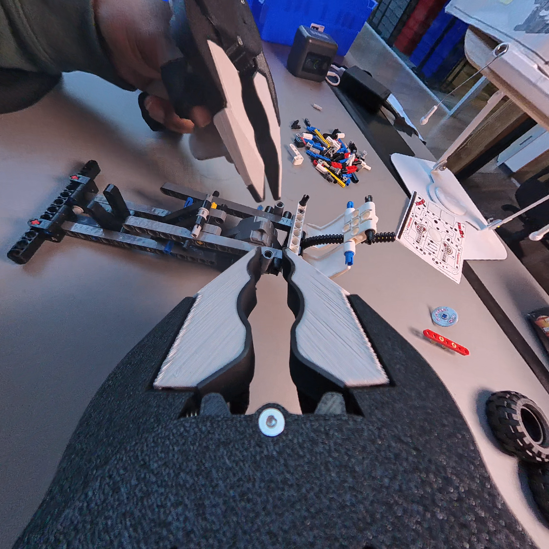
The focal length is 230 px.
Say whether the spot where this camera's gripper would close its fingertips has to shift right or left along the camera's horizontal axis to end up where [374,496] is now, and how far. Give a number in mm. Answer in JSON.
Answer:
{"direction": "right", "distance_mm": 18}

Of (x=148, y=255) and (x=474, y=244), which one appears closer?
(x=148, y=255)

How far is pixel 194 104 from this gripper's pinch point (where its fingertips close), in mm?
126

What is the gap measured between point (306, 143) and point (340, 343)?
33.9 centimetres

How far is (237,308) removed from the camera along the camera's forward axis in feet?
0.290

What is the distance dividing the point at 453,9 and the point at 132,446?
53.6 cm

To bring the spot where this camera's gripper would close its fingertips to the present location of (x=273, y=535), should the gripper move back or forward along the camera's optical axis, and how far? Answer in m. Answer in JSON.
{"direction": "back", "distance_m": 0.115}

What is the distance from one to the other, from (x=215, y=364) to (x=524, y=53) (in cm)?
44.3

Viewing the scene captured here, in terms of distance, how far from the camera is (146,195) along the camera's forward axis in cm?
21.5

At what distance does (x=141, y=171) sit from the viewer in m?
0.226

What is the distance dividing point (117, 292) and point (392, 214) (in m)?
0.347

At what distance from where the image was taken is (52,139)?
0.209 metres

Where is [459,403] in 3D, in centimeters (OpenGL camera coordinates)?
(18.0, -12.5, -22.4)

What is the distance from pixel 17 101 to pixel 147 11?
0.148 meters

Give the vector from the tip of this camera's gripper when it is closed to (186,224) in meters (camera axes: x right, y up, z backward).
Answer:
(-0.069, 0.025, -0.028)

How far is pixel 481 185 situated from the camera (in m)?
2.341

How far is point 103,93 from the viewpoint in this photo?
0.841 ft

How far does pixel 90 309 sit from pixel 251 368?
0.144 meters

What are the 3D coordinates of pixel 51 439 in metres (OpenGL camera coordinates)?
(-0.121, -0.090, -0.125)

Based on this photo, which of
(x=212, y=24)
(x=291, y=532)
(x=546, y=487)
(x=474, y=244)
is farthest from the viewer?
(x=474, y=244)

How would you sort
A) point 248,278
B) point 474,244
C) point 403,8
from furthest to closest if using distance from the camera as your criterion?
point 403,8 > point 474,244 > point 248,278

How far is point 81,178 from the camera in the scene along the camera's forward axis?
17.7 centimetres

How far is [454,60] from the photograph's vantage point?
3.478 m

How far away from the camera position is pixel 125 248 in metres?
0.186

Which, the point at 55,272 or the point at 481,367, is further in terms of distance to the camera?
the point at 481,367

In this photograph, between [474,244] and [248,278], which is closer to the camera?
[248,278]

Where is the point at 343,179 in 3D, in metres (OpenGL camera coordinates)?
(0.099, 0.136, -0.330)
